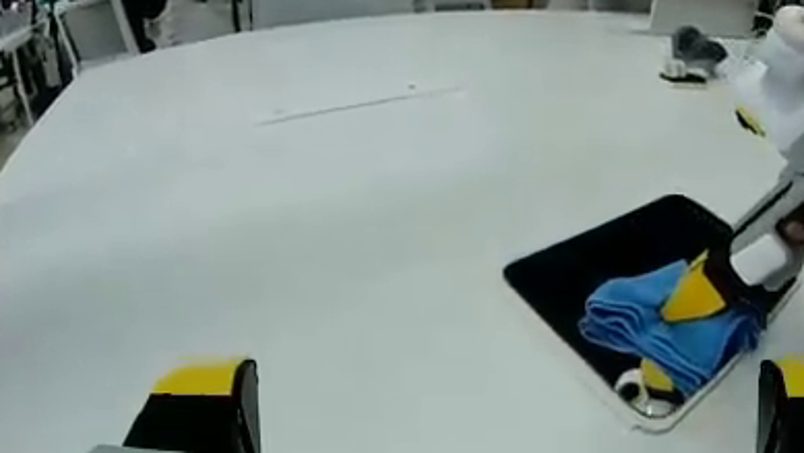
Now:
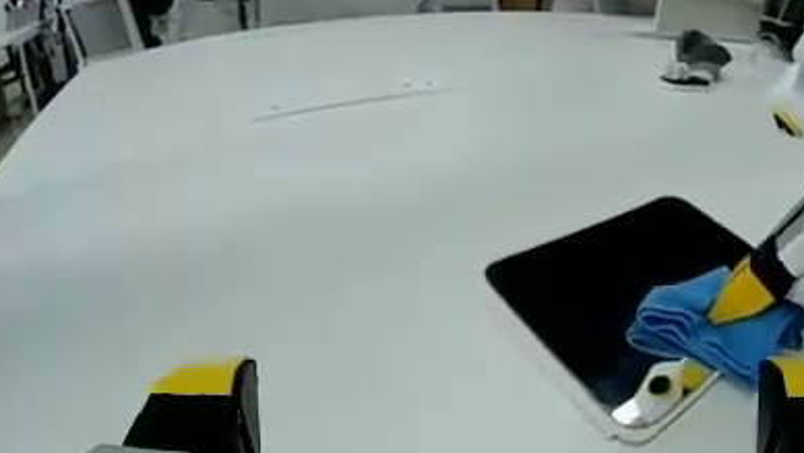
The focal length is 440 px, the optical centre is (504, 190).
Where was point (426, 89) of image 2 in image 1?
[429, 91]
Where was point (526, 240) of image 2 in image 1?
[541, 240]
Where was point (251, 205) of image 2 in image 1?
[261, 211]
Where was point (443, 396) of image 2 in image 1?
[468, 395]
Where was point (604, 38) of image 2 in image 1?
[600, 36]
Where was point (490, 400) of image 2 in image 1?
[514, 397]
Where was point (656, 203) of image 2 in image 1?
[662, 201]
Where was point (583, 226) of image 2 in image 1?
[592, 225]
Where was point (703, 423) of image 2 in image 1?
[716, 412]
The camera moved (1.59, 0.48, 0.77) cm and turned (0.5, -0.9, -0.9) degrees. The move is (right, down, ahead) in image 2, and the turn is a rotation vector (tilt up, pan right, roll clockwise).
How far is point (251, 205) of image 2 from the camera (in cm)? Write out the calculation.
Same point in image 1: (261, 211)
Lens distortion: too large to triangulate
Depth ≈ 36.3 cm
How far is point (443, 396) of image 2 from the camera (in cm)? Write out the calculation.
Same point in image 1: (468, 395)
Lens distortion: too large to triangulate
Depth ≈ 22.9 cm
